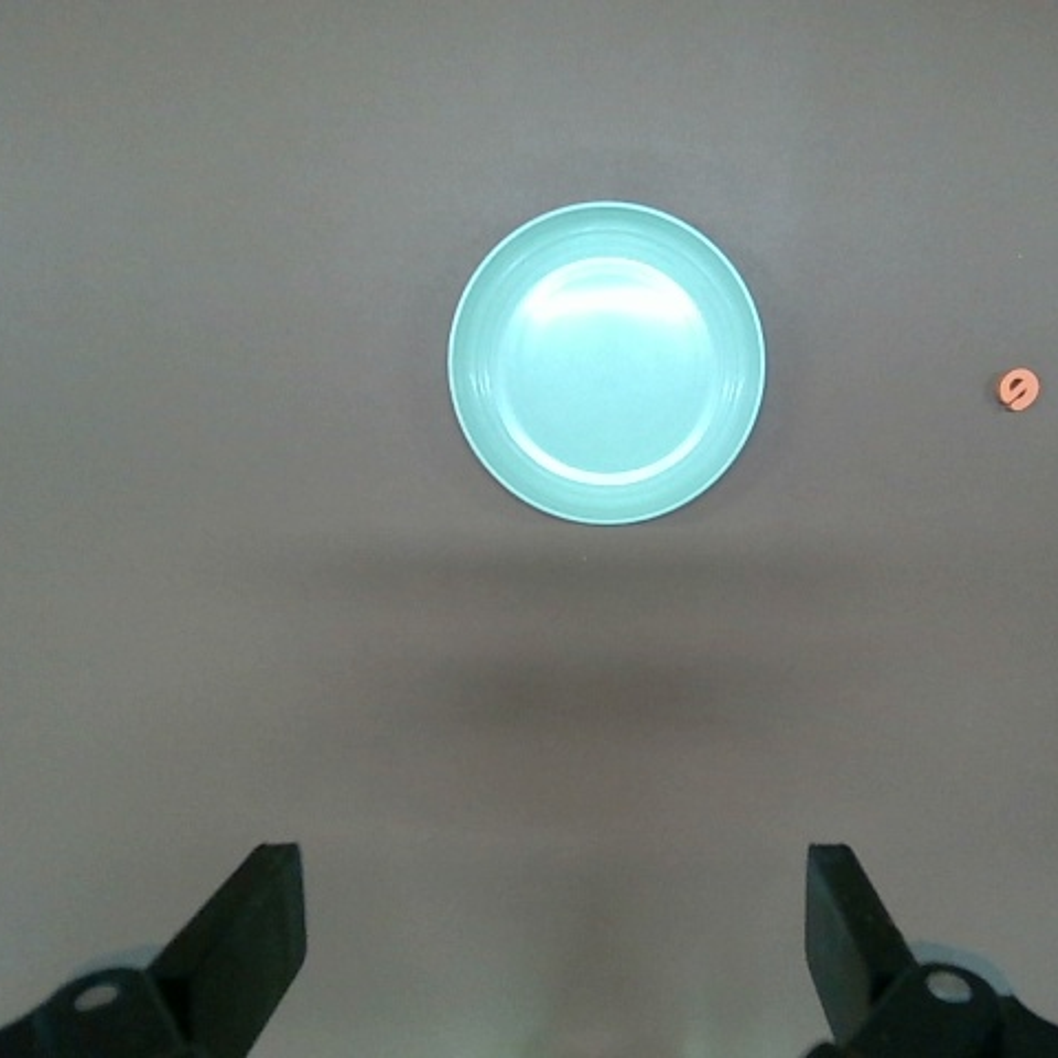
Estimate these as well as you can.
(1) Can you estimate how wide the green plate actually is in centimeters? Number only.
Solution: 19.7
